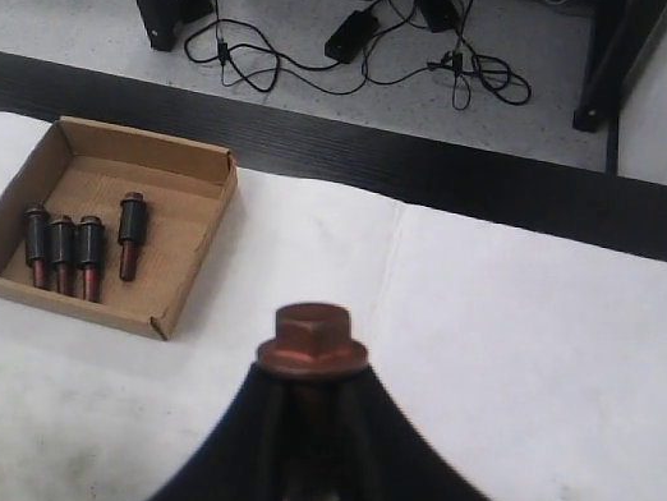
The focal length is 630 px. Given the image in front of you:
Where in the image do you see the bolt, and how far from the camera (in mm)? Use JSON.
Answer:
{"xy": [313, 335], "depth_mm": 108}

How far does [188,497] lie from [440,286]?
1.367ft

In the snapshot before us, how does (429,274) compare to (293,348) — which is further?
(429,274)

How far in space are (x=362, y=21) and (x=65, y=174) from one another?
1.261 metres

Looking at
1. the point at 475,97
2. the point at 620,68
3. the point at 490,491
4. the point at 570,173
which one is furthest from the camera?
the point at 475,97

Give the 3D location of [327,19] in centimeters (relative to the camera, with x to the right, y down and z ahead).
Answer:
(-1.6, -62.3, 168.2)

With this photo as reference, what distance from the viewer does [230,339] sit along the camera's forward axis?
458 millimetres

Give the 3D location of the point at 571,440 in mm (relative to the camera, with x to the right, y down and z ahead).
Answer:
(154, 123, 420)

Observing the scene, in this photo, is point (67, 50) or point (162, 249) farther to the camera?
point (67, 50)

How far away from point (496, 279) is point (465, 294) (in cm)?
2.7

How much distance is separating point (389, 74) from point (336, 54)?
0.143 m

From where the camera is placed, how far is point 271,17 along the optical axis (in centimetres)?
168.8

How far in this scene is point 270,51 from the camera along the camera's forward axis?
162.3cm

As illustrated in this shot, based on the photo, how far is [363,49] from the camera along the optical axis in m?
1.625

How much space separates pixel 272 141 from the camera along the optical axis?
21.92 inches

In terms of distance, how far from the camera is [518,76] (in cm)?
156.5

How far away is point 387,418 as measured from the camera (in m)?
0.094

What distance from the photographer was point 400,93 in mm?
1540

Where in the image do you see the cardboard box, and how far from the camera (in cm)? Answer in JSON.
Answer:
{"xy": [192, 244], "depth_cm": 49.7}
